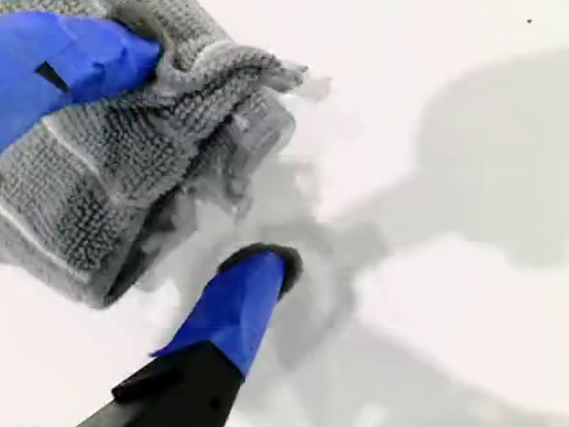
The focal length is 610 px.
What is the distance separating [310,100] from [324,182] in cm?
2.3

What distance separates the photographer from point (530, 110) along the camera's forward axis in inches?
5.71

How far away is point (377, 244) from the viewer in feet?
0.553

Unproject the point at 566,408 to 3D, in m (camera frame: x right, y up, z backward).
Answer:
(0.080, -0.055, -0.170)

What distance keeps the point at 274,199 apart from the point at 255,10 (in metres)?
0.050

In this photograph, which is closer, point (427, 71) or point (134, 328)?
point (427, 71)

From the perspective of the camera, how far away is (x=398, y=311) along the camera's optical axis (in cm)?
17.5

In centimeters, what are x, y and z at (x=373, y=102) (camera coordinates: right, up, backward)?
(2.2, 2.8, -15.2)

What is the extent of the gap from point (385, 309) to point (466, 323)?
0.075ft

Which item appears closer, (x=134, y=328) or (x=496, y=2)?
(x=496, y=2)

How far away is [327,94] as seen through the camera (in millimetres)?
153

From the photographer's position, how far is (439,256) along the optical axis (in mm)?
165

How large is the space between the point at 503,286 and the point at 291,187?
0.064 meters

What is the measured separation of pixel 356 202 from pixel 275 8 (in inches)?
2.14

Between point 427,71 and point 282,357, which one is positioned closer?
point 427,71

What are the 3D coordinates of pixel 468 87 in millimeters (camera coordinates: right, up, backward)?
(44, 31, -145)

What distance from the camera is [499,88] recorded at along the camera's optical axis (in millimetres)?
144

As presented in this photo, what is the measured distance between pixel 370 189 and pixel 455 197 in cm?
2.2

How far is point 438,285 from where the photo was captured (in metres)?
0.169

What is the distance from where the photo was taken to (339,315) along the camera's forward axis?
0.180 meters

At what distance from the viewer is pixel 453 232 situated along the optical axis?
162 millimetres
